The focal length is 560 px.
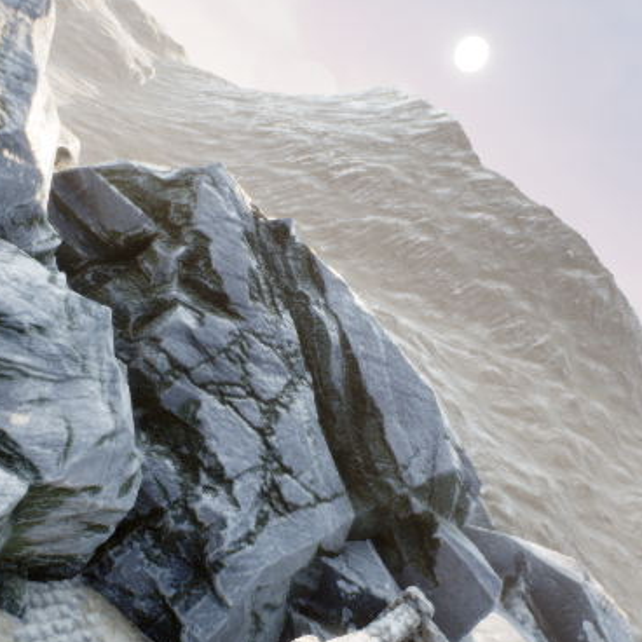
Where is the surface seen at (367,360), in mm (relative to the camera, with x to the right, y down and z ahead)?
(1299, 1144, 16459)

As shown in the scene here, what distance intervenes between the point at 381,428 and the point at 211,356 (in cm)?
546

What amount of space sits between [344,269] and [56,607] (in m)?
69.8

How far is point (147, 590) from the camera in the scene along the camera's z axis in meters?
10.0

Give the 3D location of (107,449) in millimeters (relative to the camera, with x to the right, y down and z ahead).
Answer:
(-3301, 1970, 8383)

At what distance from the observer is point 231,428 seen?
11695 mm

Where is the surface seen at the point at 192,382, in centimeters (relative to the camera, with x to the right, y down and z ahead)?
(-277, 132, 1177)

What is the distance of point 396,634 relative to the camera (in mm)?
10810

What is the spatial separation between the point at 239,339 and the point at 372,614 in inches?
287

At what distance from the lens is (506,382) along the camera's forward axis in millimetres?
67734

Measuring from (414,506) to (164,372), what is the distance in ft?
24.8

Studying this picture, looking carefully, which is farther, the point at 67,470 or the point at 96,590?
the point at 96,590

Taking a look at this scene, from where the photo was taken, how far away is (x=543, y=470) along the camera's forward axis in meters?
53.4

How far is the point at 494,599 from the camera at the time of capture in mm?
14692

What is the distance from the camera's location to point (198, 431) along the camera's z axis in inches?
448

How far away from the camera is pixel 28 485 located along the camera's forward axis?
6873 mm

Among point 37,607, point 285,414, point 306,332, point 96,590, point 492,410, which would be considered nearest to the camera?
point 37,607

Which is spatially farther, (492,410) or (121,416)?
(492,410)

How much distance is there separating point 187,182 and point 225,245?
9.42ft

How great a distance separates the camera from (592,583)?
21.0 m

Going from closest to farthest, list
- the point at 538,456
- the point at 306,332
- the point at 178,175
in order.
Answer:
the point at 306,332
the point at 178,175
the point at 538,456

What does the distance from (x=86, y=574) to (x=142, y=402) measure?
3.40m

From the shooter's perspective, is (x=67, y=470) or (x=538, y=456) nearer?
(x=67, y=470)
